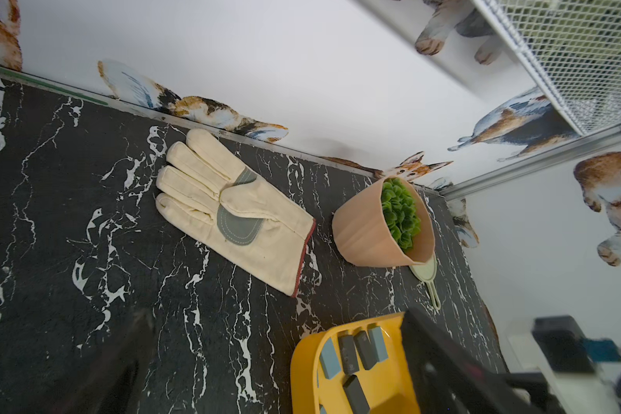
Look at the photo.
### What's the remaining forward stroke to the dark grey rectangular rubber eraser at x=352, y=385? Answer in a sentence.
The fingertips would draw even with the dark grey rectangular rubber eraser at x=352, y=385 after a forward move of 0.139 meters.

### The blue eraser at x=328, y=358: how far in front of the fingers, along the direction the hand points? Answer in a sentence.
Measured along the approach axis, the fingertips are short of the blue eraser at x=328, y=358 by 0.154 meters.

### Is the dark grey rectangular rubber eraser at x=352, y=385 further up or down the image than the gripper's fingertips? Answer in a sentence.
The dark grey rectangular rubber eraser at x=352, y=385 is further down in the image.

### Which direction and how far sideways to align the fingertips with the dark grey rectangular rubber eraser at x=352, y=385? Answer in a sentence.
For the fingers to line up with the dark grey rectangular rubber eraser at x=352, y=385, the hand should shift 0.101 meters right.

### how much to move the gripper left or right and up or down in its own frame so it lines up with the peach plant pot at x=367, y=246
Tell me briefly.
Go 0.132 meters right and 0.181 meters down.

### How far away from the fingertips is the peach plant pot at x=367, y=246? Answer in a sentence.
From the end effector fingertips to the peach plant pot it is 0.333 meters.

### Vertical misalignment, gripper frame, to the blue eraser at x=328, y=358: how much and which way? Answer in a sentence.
Aligning the fingers with the blue eraser at x=328, y=358, as seen in the wrist camera, takes a vertical move of 0.289 meters down.

